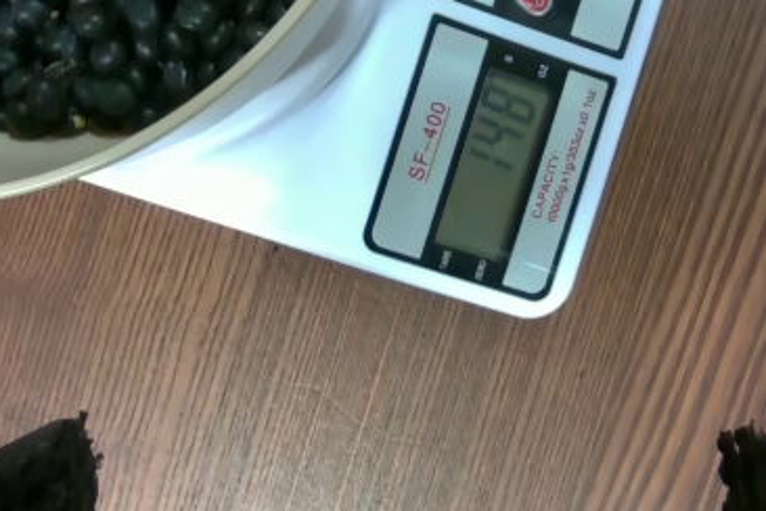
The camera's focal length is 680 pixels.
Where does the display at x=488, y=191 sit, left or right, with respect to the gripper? right
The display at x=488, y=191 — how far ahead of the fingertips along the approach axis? 4.1 in
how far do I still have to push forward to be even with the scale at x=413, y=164 4.2 in
